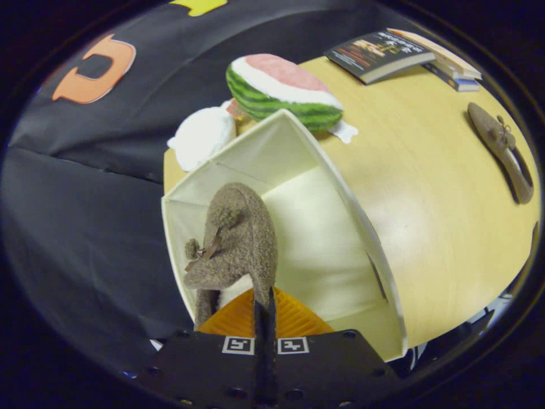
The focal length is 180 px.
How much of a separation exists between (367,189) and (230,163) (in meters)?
0.202

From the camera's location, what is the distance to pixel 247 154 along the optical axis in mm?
193

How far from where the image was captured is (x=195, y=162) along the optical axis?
0.324m

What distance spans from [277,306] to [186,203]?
19.1cm

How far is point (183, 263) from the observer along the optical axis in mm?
181

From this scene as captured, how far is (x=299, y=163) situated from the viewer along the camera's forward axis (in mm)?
257

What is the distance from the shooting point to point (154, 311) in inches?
22.36

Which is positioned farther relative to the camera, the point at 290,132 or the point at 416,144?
the point at 416,144

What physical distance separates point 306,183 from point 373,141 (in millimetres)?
149

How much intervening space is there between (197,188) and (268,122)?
125 mm

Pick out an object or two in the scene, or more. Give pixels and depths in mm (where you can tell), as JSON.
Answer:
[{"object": "white plush", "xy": [201, 136], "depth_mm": 312}, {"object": "watermelon-slice plush", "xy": [284, 91], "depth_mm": 207}, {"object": "fuzzy brown shoe", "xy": [238, 238]}, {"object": "open cream storage box", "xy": [335, 176]}, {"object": "round wooden table", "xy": [437, 227]}]

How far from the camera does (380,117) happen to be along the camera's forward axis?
0.259m

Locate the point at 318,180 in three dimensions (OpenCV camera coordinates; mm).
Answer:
(72, -43, 283)

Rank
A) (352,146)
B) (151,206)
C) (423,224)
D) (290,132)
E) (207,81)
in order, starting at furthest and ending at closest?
(151,206), (207,81), (352,146), (423,224), (290,132)

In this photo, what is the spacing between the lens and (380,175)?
9.72 inches

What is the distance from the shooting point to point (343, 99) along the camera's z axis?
0.993ft

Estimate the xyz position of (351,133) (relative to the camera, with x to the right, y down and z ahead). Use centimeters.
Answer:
(14.0, -14.5, 28.1)

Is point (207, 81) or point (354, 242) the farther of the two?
point (207, 81)
